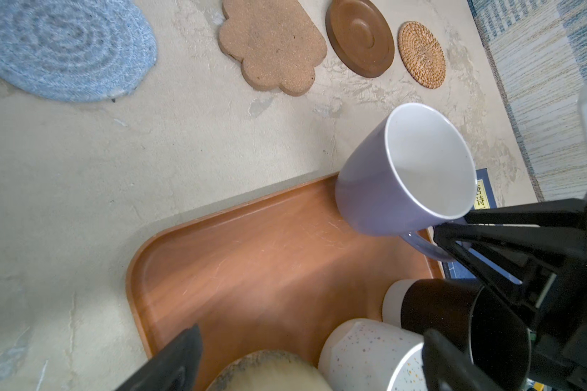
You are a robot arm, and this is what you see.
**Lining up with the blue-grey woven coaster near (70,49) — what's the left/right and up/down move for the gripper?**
About 17.6 cm left and 10.6 cm up.

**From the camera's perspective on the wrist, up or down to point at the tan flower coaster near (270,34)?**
Up, in the camera frame.

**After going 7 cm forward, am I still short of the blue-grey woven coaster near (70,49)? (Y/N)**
Y.

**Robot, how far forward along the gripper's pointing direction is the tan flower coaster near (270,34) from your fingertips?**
I'd say 24.9 cm.

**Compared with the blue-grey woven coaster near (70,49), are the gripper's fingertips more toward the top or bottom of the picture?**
The gripper's fingertips are closer to the bottom edge than the blue-grey woven coaster near (70,49).

